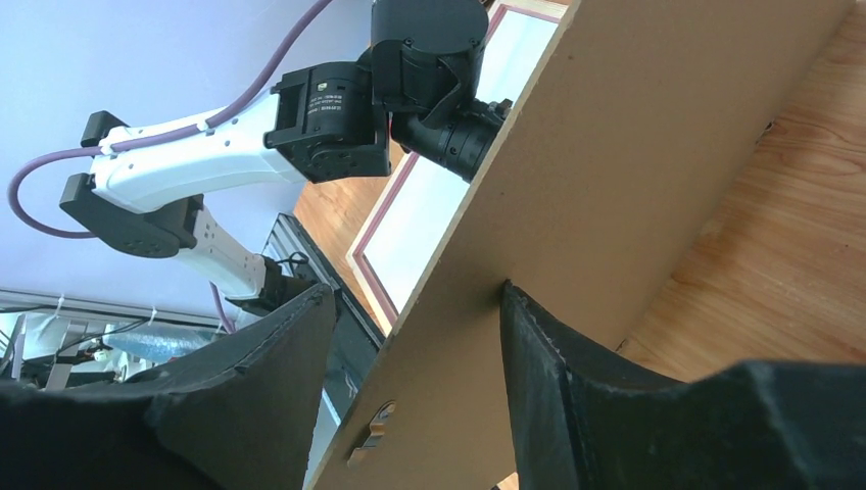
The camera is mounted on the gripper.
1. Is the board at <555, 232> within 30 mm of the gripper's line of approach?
no
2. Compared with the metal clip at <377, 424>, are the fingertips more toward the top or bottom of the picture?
top
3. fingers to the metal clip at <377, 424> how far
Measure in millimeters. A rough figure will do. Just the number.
44
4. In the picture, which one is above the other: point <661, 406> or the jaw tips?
the jaw tips
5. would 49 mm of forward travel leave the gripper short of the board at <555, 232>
no
